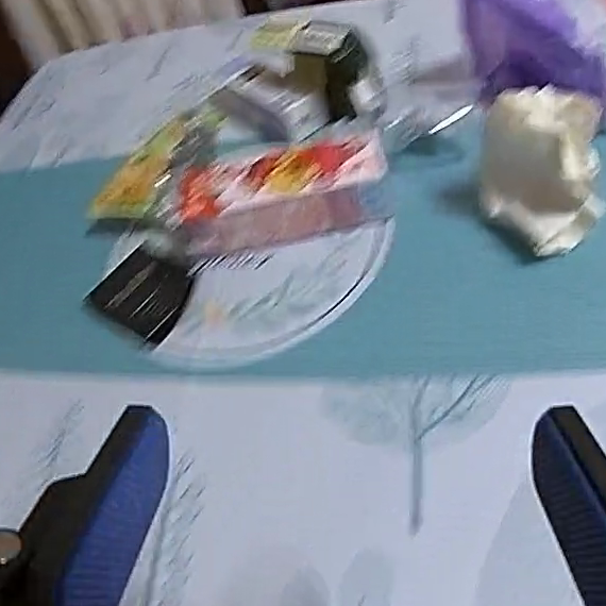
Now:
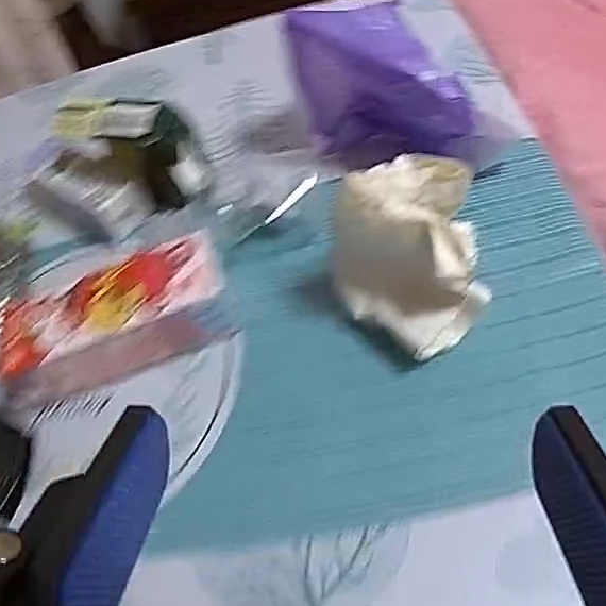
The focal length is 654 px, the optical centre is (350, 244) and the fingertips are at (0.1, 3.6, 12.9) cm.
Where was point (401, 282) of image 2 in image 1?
[533, 185]
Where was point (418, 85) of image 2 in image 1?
[565, 43]
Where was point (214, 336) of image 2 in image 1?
[369, 218]
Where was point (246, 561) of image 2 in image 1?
[368, 391]
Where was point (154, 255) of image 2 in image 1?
[329, 146]
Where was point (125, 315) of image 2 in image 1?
[301, 184]
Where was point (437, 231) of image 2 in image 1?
[568, 141]
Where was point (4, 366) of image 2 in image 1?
[185, 213]
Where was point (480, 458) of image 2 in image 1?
[580, 337]
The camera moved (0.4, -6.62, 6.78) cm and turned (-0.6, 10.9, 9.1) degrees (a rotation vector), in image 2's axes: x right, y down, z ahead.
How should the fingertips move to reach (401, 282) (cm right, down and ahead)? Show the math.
Same point in image 1: (533, 185)
Lens distortion: small
With the camera's turn undone = (533, 185) rotated by (0.6, -10.9, -9.1) degrees = (393, 162)
Parallax in y = 162 - 282 = -120 px
Pixels from centre = 162 - 244 = -82 px
Depth = (focal length × move down - pixels from centre × move ahead) / parallax = (654 × (-6.62) - (-82) × 6.78) / (-120) = (-4329.48 - (-555.96)) / (-120) = -3773.52 / (-120) = 31.4 cm
Right of the camera = (x - centre x) × depth / focal length = (401 - 350) × 31.4 / 654 = 2.4 cm
Down from the camera = (y - centre y) × depth / focal length = (282 - 244) × 31.4 / 654 = 1.8 cm
Offset = (right, down, depth) - fingertips = (2.4, 1.8, 31.4) - (0.1, 3.6, 12.9) = (2.3, -1.8, 18.5) cm
Between the fingers? no
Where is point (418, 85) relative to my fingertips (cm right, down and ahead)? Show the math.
Same point in image 1: (565, 43)
Lens distortion: too large to triangulate
Depth ≈ 35.2 cm
Right of the camera = (x - centre x) × depth / focal length = (418 - 350) × 35.2 / 654 = 3.7 cm
Down from the camera = (y - centre y) × depth / focal length = (85 - 244) × 35.2 / 654 = -8.6 cm
Offset = (right, down, depth) - fingertips = (3.7, -8.6, 35.2) - (0.1, 3.6, 12.9) = (3.6, -12.2, 22.3) cm
Between the fingers? no
